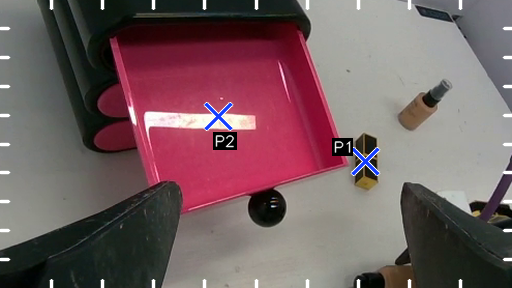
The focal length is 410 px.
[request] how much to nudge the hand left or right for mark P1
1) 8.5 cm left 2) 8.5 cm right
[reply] 2) 8.5 cm right
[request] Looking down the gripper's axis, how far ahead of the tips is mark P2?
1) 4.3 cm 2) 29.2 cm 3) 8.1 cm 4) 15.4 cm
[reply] 4) 15.4 cm
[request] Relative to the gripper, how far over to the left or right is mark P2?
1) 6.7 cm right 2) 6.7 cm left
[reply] 2) 6.7 cm left
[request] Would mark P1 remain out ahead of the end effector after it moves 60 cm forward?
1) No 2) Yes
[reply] 1) No
